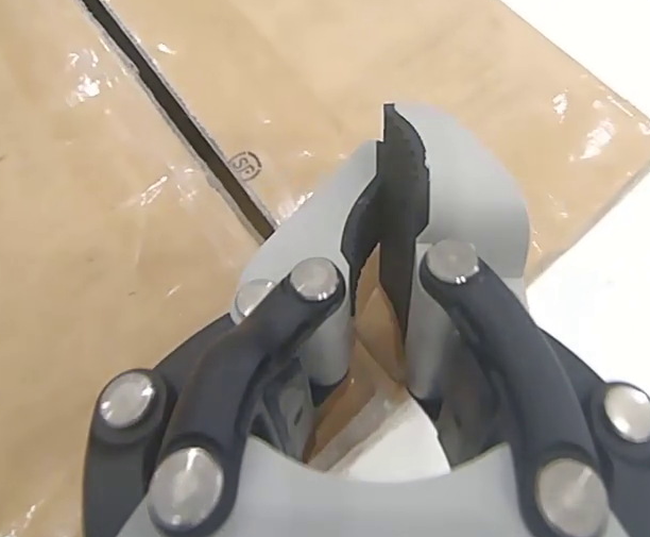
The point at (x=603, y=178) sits 14.6 centimeters from the camera.
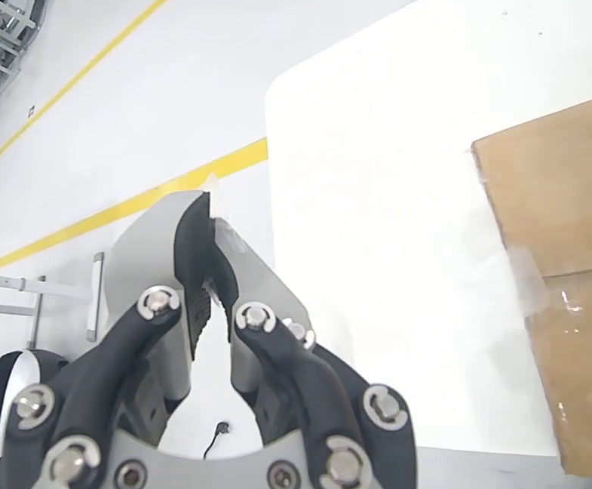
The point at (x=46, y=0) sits 363.3 centimeters from the camera.
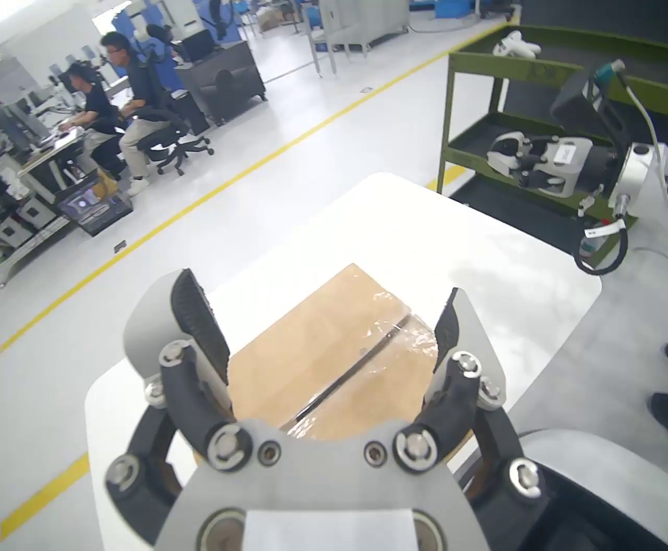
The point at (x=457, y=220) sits 56.8 centimeters from the camera.
